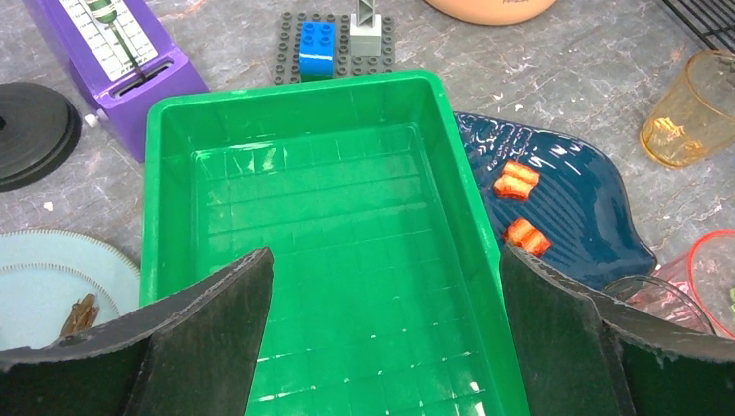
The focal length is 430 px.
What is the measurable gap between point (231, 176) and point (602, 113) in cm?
38.7

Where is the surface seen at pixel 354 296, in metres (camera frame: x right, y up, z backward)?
(-0.010, -0.071, -0.349)

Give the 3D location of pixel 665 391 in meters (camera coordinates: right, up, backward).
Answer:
(0.043, -0.026, -0.059)

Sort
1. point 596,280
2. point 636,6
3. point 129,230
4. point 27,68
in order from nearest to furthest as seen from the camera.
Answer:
point 596,280 < point 129,230 < point 27,68 < point 636,6

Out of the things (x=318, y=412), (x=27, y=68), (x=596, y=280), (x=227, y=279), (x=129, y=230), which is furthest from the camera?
(x=27, y=68)

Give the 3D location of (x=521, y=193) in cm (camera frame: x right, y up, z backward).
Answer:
(13.9, 1.3, -37.8)

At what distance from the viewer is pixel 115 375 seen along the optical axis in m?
0.066

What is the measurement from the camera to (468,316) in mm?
341

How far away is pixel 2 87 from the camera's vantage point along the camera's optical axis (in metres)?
0.418

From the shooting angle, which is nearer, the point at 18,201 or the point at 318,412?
the point at 318,412

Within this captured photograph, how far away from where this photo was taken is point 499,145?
1.289 feet

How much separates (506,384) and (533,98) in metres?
0.301

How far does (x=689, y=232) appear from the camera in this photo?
1.257ft

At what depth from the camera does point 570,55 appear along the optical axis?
19.07 inches

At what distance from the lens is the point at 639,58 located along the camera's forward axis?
48.6cm

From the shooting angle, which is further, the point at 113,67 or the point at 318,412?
the point at 113,67

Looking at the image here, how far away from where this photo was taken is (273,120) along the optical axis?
1.284 feet

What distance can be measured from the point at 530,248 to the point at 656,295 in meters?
0.096

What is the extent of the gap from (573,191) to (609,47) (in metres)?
0.234

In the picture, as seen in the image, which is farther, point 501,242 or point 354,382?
point 501,242

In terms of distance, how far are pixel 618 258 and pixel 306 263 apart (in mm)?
258

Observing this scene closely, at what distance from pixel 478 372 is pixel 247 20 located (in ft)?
1.445

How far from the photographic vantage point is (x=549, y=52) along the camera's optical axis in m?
0.486
